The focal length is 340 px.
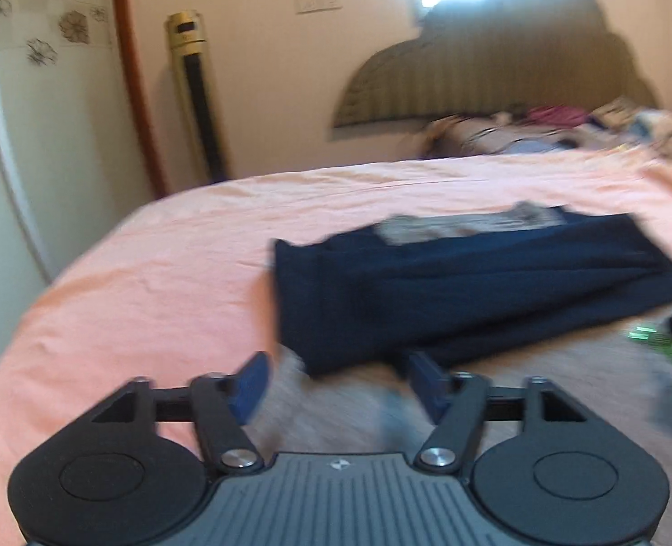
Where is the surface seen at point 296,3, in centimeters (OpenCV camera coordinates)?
(-14.9, -101.1, 97.1)

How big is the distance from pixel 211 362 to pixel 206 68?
1061 millimetres

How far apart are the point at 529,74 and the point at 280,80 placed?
1.064 meters

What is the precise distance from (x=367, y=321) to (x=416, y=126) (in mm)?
1246

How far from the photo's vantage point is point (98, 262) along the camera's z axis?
0.378 m

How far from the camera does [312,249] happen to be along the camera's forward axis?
12.56 inches

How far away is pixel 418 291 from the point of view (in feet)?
0.732

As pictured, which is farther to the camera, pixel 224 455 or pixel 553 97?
pixel 553 97

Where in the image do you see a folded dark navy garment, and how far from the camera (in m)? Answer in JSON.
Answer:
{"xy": [457, 288], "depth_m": 0.223}

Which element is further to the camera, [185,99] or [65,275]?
[185,99]

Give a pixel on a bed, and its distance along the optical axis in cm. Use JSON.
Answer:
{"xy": [163, 230], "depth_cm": 44.5}

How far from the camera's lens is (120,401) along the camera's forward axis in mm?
78

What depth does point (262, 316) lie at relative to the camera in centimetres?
25.5

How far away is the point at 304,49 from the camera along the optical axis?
3.482 ft

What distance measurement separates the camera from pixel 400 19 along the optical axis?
1032 mm

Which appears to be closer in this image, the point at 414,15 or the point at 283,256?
the point at 283,256

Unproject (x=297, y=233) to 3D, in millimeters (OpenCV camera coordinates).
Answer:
(-42, -44, 374)

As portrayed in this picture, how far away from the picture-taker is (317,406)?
0.576 feet

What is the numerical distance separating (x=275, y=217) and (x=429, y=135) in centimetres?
97.2

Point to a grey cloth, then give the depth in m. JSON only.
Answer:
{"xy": [585, 372], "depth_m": 0.158}

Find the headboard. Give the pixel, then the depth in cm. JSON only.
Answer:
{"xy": [480, 80], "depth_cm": 113.7}
